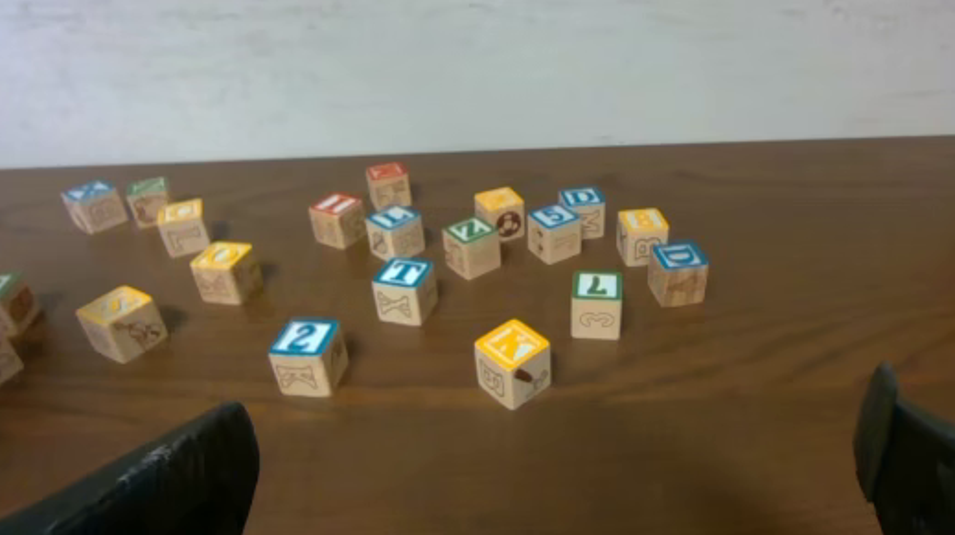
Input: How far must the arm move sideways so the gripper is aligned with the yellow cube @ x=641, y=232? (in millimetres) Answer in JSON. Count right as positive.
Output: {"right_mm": 60}
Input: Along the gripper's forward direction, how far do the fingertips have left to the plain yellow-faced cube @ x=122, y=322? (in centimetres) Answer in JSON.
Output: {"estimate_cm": 21.8}
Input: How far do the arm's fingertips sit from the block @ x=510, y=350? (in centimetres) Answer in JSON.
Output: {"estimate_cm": 22.1}
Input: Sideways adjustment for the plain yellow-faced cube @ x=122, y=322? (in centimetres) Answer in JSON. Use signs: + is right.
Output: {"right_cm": -25.0}
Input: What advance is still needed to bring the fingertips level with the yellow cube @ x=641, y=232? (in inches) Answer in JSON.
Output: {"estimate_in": 12.3}
